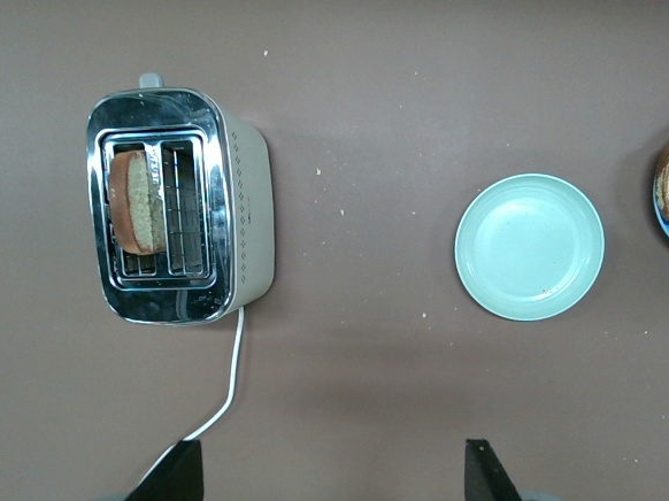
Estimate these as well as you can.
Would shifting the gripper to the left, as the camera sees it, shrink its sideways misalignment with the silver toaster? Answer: Yes.
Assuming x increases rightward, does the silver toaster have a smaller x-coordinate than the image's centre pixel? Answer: Yes.
